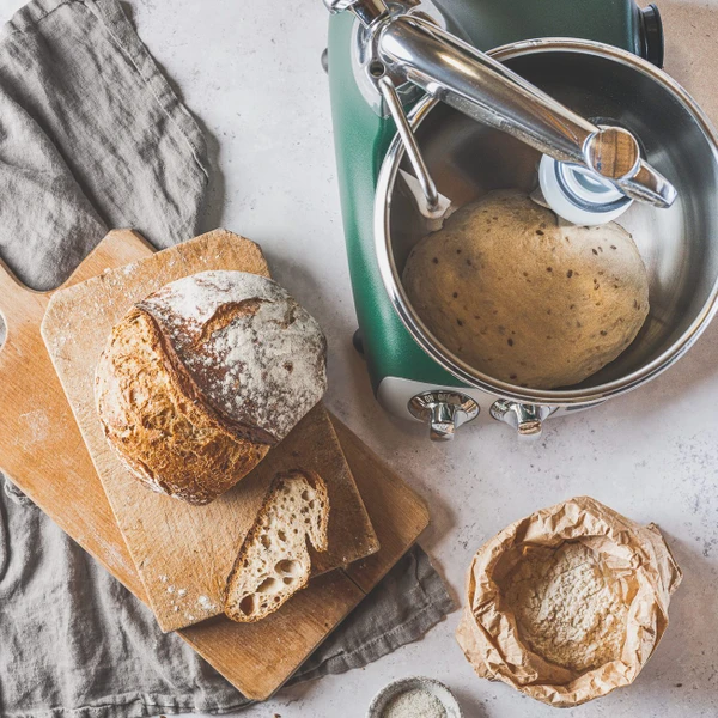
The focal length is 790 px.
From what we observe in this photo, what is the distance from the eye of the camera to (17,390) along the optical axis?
1013mm

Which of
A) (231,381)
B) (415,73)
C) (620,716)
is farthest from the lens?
(620,716)

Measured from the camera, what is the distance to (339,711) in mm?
1055

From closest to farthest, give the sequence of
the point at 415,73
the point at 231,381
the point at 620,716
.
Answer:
the point at 415,73 < the point at 231,381 < the point at 620,716

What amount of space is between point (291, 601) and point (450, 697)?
232 mm

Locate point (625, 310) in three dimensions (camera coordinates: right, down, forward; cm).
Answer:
(27, -5, 80)

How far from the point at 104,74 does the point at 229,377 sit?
1.65ft

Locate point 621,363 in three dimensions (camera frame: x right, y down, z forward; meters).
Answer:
(0.28, 0.00, 0.84)

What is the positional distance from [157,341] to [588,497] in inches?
21.6

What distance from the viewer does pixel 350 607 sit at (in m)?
1.02

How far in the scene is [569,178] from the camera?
2.49 feet

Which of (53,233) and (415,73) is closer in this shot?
(415,73)

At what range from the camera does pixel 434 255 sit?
80cm

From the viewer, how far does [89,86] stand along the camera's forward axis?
1.08 meters

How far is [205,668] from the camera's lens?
3.43ft

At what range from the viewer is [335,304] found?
109 cm

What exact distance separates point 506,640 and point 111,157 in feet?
2.64

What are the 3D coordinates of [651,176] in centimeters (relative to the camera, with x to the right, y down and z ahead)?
(23, -14, 63)

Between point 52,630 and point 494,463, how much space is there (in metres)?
0.63

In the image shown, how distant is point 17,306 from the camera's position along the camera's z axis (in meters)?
1.02

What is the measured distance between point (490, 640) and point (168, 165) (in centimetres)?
74

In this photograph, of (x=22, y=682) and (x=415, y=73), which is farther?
(x=22, y=682)

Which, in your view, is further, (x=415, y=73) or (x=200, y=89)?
(x=200, y=89)
